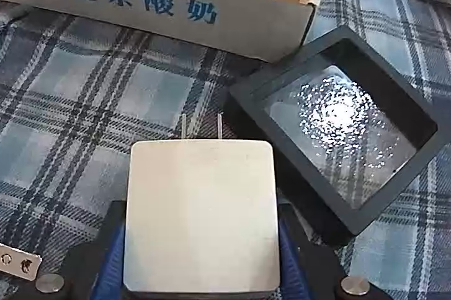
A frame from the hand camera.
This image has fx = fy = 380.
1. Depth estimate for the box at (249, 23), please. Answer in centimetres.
That's 15.1cm.
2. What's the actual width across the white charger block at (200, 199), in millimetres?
My estimate is 45mm.
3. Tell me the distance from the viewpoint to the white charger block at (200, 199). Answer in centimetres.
It's about 11.1cm away.
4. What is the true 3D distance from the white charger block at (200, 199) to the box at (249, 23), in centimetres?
Roughly 7.6cm.
